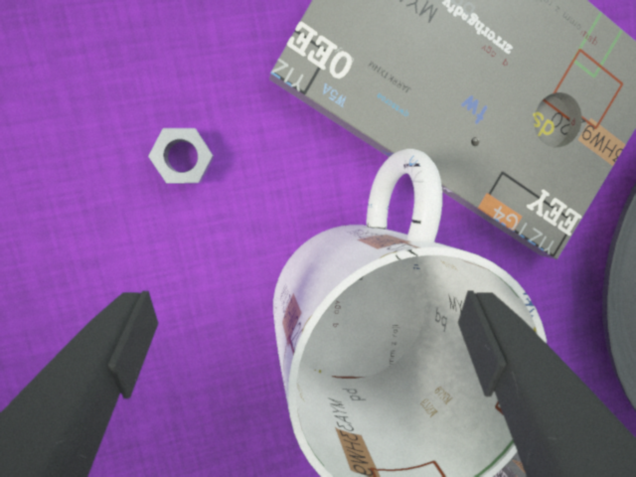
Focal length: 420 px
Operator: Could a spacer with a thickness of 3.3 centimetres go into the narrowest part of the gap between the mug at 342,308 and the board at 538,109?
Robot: nope
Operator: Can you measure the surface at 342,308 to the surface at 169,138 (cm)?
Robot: 12.7 centimetres
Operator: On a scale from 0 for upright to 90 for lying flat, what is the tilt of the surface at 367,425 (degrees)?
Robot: 1 degree
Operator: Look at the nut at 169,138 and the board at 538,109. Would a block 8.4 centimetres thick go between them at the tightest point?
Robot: nope
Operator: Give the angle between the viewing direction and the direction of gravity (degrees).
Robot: 12 degrees
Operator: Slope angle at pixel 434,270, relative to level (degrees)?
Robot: 88 degrees
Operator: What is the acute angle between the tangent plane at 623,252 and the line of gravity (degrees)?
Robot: 72 degrees
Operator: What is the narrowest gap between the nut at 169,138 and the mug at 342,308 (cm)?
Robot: 6.2 centimetres
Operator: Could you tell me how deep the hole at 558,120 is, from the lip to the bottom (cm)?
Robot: 0.9 centimetres
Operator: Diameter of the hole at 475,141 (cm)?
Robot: 0.5 centimetres
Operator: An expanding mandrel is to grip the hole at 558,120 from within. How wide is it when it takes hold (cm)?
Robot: 3.0 centimetres
